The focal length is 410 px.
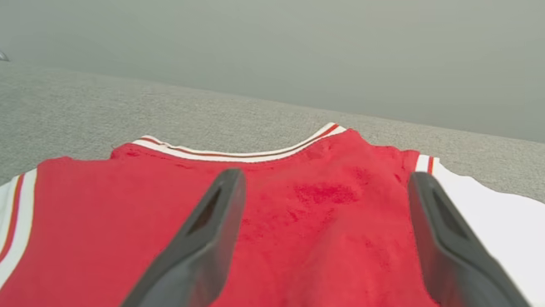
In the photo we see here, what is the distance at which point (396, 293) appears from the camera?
184 mm

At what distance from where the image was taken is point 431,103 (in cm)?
59.6

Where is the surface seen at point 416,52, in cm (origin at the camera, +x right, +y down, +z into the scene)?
(20.5, -14.3, 56.0)

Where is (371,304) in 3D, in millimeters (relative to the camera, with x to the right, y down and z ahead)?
(44, 68, 180)

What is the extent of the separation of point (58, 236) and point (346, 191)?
166 millimetres

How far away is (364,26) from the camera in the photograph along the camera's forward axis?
0.562 meters

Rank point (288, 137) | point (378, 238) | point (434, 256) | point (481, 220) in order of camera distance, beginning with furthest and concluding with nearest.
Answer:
point (288, 137) > point (481, 220) > point (378, 238) > point (434, 256)

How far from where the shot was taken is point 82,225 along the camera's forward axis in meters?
0.242

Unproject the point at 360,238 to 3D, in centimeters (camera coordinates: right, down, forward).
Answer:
(4.5, 4.3, 20.5)

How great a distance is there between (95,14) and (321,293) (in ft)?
2.156

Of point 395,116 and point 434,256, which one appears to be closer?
point 434,256

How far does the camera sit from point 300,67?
0.627m

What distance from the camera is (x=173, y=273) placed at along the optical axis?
0.256 feet

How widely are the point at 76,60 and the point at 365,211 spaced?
2.225 feet

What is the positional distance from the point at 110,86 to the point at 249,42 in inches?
10.32

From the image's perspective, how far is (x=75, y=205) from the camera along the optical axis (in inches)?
9.95

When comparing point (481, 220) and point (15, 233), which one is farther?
point (481, 220)

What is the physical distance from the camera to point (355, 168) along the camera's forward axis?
26.4cm

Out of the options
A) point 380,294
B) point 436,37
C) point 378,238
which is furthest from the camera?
point 436,37

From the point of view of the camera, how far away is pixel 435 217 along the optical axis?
8.7 centimetres

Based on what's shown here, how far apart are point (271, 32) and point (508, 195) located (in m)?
0.423

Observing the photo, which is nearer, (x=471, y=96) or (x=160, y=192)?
(x=160, y=192)

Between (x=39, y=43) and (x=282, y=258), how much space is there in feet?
2.357
